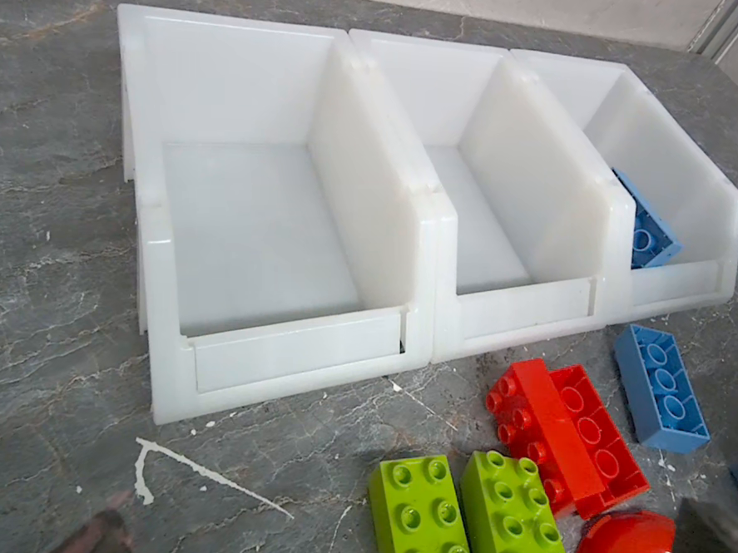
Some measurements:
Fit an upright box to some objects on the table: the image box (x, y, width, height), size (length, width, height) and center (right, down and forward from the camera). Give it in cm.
1. white plastic bin: [118, 5, 335, 417]; [17.5, 12.3, 7.9]; [-5.0, -3.3, 27.7] cm

